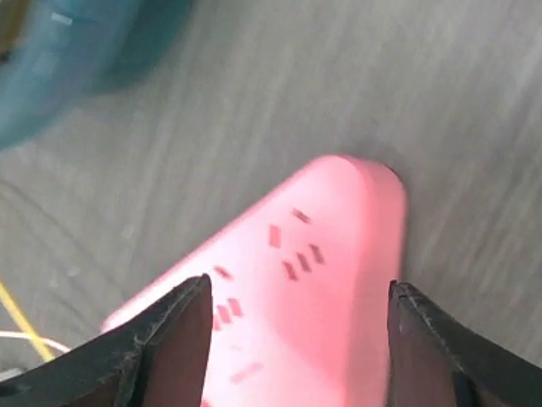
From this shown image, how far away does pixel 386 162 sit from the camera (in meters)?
0.210

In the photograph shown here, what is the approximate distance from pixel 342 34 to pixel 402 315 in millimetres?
129

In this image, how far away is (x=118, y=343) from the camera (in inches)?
3.86

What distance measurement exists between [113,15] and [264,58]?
0.072m

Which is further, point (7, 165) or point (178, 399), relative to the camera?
point (7, 165)

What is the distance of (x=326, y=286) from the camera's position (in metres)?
0.184

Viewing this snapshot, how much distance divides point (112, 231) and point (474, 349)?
23.0 cm

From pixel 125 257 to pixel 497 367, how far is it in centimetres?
23.1

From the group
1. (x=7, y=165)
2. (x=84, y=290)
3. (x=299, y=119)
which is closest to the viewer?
(x=299, y=119)

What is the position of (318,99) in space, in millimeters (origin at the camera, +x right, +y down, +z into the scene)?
(19, -41, 224)

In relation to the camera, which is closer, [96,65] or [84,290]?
[96,65]

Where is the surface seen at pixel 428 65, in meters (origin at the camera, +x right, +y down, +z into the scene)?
(0.056, -0.048, 0.199)

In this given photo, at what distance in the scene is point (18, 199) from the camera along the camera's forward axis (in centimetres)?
33.3

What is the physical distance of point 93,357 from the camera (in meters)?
0.093

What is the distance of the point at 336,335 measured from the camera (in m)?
0.181

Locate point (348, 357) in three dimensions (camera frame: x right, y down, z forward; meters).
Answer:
(0.025, 0.049, 0.179)

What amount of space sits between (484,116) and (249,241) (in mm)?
92

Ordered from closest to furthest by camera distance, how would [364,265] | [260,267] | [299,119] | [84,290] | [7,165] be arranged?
[364,265] → [260,267] → [299,119] → [84,290] → [7,165]

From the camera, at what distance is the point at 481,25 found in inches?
7.40

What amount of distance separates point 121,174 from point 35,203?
0.071 metres

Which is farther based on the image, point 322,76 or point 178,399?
point 322,76

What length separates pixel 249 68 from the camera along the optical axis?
240 millimetres

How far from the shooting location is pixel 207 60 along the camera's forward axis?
0.825 feet
